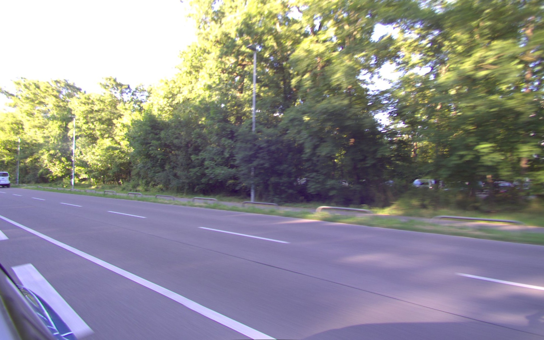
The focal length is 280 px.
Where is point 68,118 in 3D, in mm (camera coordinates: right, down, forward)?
(-29174, -7195, 41365)

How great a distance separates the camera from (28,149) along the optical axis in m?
50.0

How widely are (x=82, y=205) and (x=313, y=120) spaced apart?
494 inches

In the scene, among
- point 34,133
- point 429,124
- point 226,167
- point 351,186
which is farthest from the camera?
point 34,133

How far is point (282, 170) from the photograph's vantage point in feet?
47.2

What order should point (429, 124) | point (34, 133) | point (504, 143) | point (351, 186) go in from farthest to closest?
point (34, 133)
point (351, 186)
point (429, 124)
point (504, 143)

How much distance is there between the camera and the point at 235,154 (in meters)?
18.1

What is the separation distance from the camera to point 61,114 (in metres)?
49.0

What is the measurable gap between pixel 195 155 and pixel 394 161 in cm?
1453

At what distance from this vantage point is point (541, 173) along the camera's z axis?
1011 centimetres

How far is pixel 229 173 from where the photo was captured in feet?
56.3

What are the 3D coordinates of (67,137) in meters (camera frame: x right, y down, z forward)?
(-28.68, -4.37, 40.40)

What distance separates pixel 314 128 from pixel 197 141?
32.4 ft

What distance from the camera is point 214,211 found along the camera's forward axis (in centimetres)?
1171

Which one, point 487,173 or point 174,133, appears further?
point 174,133

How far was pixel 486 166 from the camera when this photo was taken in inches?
410

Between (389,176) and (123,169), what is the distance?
30421 millimetres

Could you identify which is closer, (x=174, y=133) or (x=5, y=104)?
(x=174, y=133)

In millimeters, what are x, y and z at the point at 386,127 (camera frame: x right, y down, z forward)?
(4748, -1618, 11286)

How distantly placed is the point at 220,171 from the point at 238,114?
485 cm

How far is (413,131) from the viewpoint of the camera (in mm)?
11841

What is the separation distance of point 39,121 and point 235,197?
4839 centimetres

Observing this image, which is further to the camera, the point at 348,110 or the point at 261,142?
the point at 261,142
